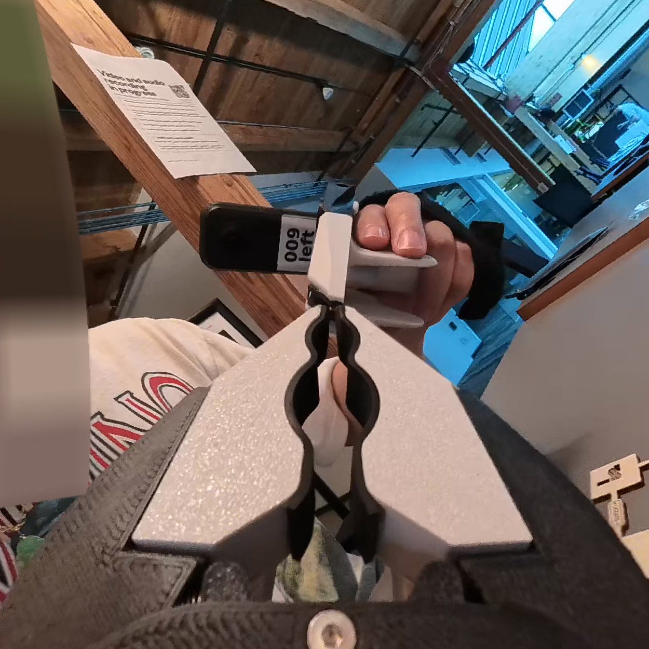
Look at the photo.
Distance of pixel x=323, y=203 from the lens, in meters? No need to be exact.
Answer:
0.22
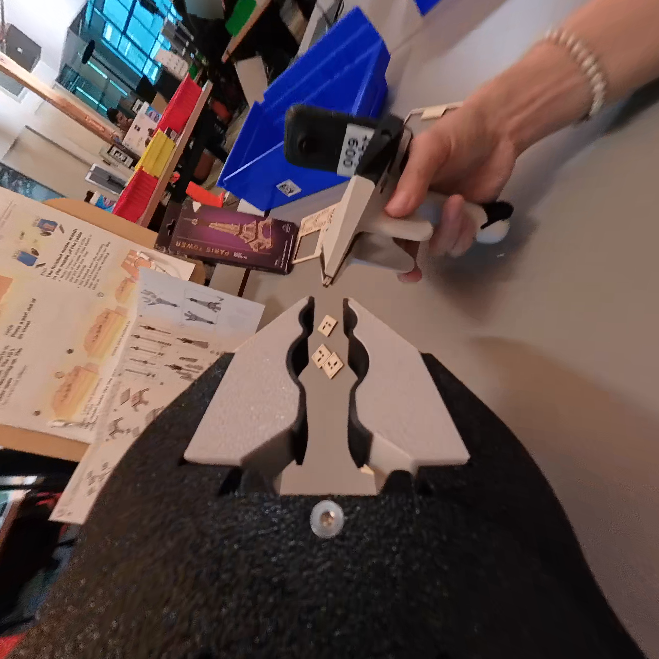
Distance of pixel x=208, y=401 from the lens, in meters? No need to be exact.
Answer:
0.08
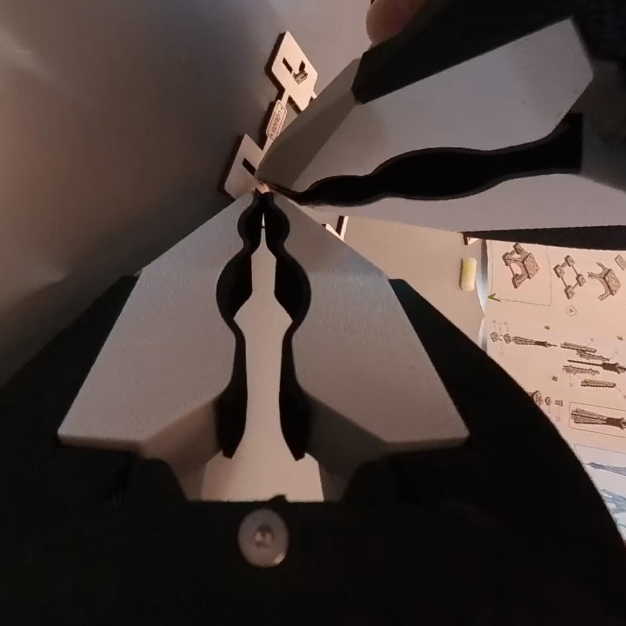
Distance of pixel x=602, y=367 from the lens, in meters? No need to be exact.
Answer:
0.39
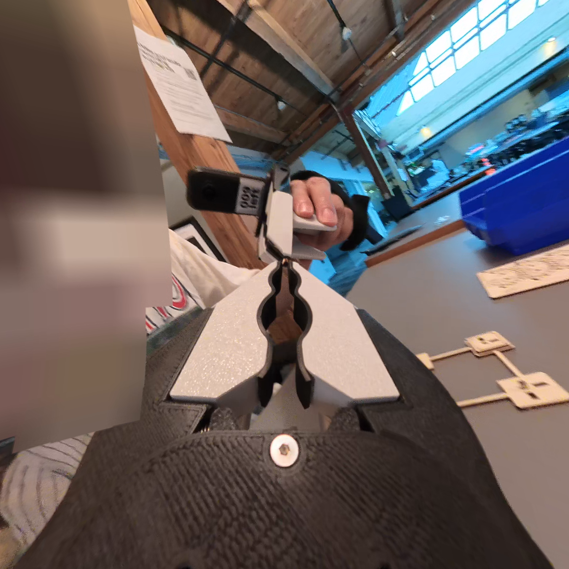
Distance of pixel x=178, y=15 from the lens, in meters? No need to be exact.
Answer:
2.28
